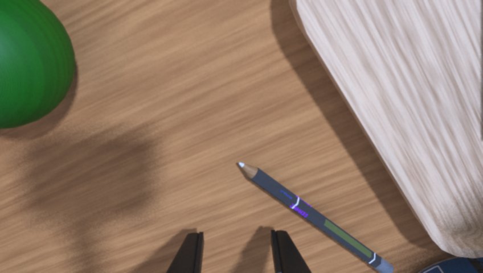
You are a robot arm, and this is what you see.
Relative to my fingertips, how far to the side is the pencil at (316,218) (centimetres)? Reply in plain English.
The left-right offset of the pencil at (316,218) with respect to the end effector is 4.1cm right.
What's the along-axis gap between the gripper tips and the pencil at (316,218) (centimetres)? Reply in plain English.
Measured along the approach axis, the fingertips are short of the pencil at (316,218) by 0.6cm.
